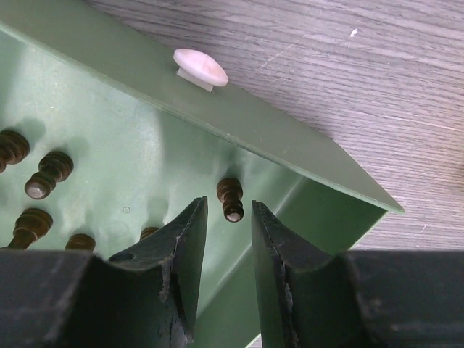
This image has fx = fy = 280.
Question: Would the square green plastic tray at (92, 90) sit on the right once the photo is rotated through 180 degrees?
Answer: yes

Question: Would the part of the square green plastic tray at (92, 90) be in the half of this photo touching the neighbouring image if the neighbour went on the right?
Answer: no

